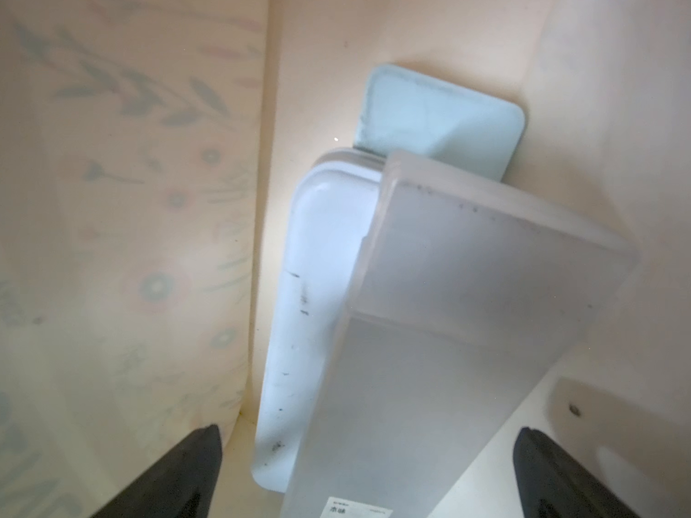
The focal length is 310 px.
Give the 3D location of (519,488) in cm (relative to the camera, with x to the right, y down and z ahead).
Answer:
(5.2, 6.4, 8.7)

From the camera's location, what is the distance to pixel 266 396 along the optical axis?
0.146m

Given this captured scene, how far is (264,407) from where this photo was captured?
151 millimetres

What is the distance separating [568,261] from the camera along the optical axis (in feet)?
0.255

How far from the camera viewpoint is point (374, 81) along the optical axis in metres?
0.099

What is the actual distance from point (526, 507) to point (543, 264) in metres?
0.066

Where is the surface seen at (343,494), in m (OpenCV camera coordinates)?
(-0.001, 0.096, 0.135)

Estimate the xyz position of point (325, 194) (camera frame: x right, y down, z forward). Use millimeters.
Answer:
(-6, -19, 97)

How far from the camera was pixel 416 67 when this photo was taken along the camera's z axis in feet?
0.344

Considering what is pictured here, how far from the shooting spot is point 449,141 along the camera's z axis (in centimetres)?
10.0

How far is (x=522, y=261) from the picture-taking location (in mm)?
79

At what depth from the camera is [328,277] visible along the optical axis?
0.364 ft

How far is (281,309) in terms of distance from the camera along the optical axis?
122mm
